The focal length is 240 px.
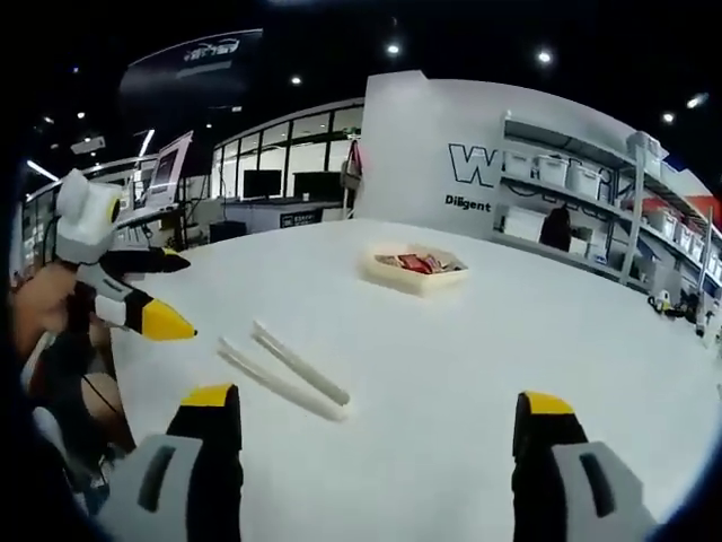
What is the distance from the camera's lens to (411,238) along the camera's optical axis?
31.80 inches

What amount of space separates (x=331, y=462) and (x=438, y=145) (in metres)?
2.80

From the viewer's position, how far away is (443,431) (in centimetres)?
15.4

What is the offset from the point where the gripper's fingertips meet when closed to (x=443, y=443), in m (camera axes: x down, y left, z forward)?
(0.063, -0.040, 0.016)

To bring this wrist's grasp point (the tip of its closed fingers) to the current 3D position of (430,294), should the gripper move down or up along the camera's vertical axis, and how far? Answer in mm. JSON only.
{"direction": "up", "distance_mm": 39}

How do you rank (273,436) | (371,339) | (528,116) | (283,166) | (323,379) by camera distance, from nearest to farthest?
1. (273,436)
2. (323,379)
3. (371,339)
4. (528,116)
5. (283,166)

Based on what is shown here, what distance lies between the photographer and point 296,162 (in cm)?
369.5

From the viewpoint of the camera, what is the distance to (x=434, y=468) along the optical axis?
12.4 cm

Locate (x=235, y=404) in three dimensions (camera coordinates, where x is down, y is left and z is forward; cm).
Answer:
(5.3, 6.1, 8.1)

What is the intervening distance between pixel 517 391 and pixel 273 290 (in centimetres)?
35.1

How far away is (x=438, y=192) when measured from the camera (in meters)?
2.44

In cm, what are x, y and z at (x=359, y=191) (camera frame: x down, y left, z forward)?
(-116.3, 19.4, 280.7)

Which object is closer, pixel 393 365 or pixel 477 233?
pixel 393 365

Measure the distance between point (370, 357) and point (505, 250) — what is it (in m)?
0.87

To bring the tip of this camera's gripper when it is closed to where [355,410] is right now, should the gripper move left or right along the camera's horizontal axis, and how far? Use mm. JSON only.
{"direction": "left", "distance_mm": 26}

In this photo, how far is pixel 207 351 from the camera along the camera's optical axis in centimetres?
19.6

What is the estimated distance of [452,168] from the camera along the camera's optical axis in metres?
2.27

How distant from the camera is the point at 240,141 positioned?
160.95 inches

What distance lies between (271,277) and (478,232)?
2.41 m

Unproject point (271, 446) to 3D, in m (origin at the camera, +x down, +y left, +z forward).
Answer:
(0.113, 0.072, 0.125)

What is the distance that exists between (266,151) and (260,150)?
235 mm

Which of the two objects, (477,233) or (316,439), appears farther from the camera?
(477,233)

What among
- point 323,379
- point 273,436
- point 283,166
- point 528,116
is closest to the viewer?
point 273,436

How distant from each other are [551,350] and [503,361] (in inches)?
3.94

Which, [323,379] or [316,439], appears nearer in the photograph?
[316,439]

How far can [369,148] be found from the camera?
2535mm

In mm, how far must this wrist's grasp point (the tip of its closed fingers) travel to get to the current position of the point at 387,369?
95
